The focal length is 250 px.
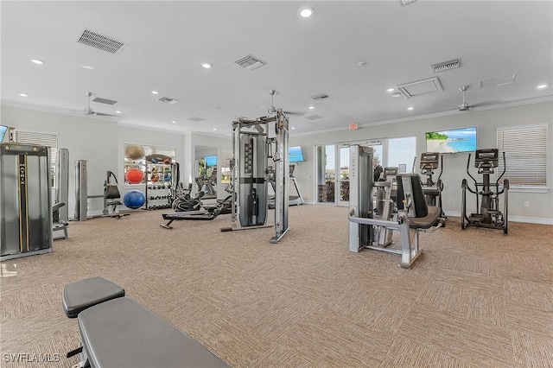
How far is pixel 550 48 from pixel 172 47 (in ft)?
17.5

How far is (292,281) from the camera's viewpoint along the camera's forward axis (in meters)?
2.70

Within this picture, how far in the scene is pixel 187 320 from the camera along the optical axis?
1972 mm

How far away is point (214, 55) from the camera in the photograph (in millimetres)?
3830

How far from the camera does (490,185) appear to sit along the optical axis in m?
5.42

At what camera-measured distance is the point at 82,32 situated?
319 cm

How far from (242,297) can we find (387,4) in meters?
3.34

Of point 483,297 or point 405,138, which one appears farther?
point 405,138

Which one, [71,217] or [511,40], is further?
[71,217]

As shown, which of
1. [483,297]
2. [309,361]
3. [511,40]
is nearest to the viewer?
[309,361]

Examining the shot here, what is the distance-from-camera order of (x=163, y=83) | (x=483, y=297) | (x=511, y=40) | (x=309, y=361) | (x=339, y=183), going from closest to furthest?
(x=309, y=361), (x=483, y=297), (x=511, y=40), (x=163, y=83), (x=339, y=183)

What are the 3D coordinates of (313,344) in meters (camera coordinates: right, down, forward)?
(0.25, 1.08, 1.70)

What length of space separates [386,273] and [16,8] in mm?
4998

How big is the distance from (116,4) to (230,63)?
5.53 ft

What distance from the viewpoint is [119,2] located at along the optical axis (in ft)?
8.77

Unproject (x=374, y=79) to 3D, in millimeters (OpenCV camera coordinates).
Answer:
(1849, -1963, 4777)

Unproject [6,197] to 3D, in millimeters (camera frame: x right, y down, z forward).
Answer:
(-3642, 181, 3418)

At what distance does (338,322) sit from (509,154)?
702 centimetres

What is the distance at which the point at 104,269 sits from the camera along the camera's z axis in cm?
303

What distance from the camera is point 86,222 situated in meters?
6.22

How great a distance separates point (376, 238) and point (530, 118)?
212 inches

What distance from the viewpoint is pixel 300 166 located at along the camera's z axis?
34.2ft
